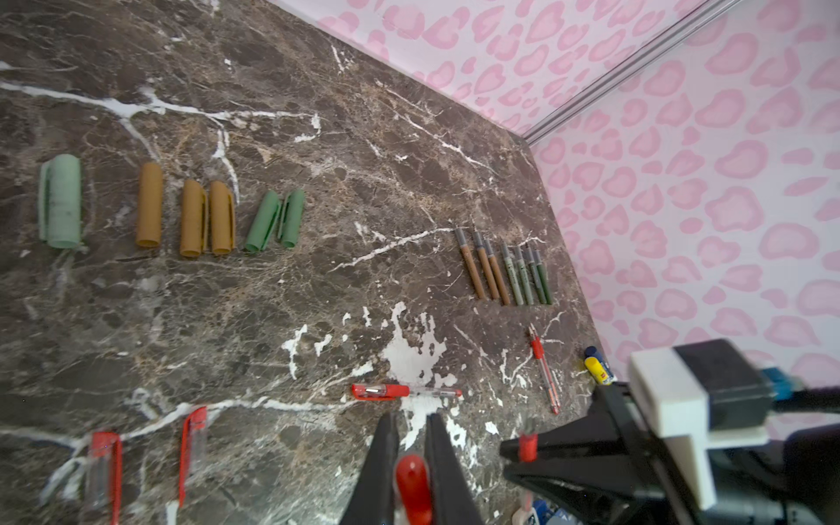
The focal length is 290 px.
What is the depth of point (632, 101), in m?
0.718
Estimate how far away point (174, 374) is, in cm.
20.0
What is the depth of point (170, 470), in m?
0.184
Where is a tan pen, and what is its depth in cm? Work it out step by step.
Location: (459, 232)
Endpoints: (457, 227), (482, 298)
Apparent span = sqrt((482 - 457)^2 + (298 - 227)^2) = 75 px
Actual span ≈ 11.1 cm
Distance = focal length * actual span / apparent span = 290 * 11.1 / 75 = 42.9 cm
